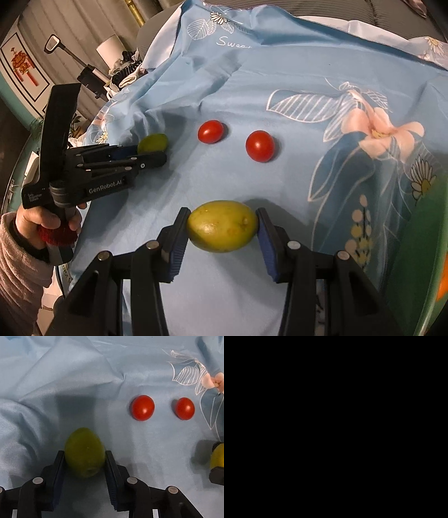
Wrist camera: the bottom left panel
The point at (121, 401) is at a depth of 151 millimetres.
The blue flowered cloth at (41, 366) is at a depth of 135 millimetres.
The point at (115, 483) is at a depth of 79 millimetres.
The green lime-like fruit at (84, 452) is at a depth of 96 millimetres.
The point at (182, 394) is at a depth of 184 millimetres.
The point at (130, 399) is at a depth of 154 millimetres.
